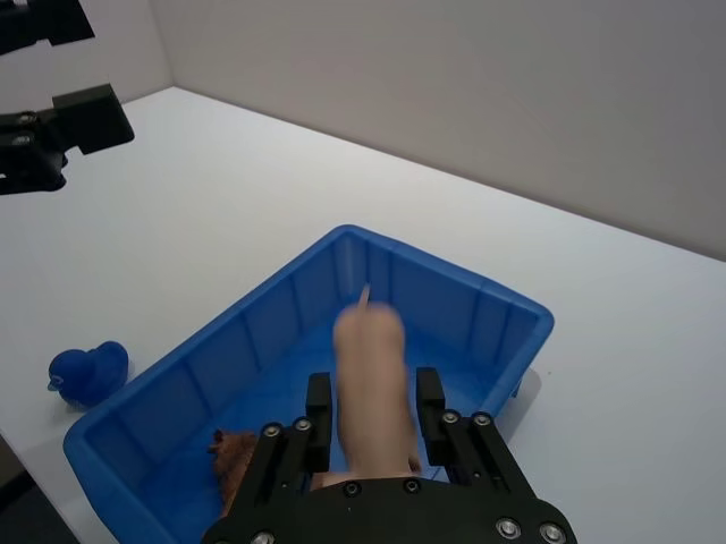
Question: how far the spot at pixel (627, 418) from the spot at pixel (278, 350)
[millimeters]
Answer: ~252 millimeters

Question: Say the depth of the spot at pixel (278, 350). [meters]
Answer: Close to 0.341 meters.

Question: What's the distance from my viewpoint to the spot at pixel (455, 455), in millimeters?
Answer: Looks like 135 millimeters.

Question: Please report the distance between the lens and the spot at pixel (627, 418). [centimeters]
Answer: 30.3 centimeters, roughly.

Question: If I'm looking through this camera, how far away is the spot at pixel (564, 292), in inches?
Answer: Around 15.5 inches.

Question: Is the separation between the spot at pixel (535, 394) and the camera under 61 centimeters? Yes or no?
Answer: yes

